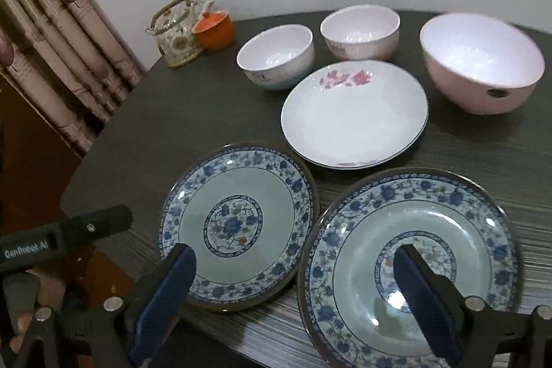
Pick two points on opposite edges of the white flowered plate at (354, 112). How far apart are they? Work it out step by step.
Physical size ≈ 16.7 cm
Edges: (280, 120), (428, 110)
Size in pixels = √((428 - 280)² + (120 - 110)²) = 148 px
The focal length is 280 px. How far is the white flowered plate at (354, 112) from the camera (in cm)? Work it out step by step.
Distance from the camera = focal length · physical size / size in pixels = 280 · 16.7 / 148 = 31.6 cm
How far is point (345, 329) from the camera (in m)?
0.193
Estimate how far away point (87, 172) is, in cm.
44.2
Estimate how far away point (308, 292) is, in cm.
21.3
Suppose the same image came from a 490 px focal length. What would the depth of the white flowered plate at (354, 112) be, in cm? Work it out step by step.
Distance from the camera = focal length · physical size / size in pixels = 490 · 16.7 / 148 = 55.3 cm
